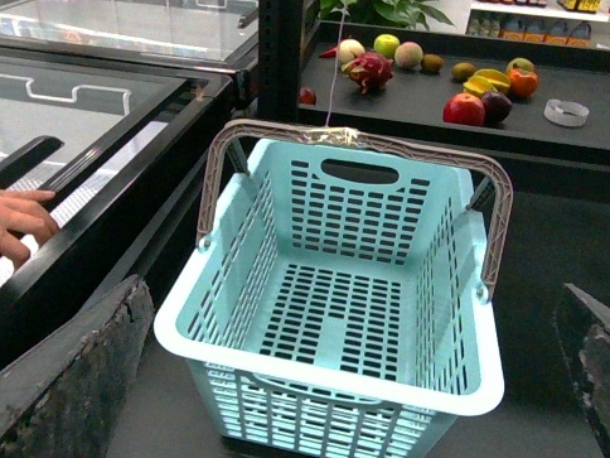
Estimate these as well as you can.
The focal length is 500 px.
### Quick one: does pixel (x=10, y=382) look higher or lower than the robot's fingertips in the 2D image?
lower

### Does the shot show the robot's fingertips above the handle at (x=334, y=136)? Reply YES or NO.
NO

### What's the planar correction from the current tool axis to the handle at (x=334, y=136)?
right 0.023 m / down 0.116 m

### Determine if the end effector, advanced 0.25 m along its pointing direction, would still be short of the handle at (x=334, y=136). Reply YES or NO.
YES

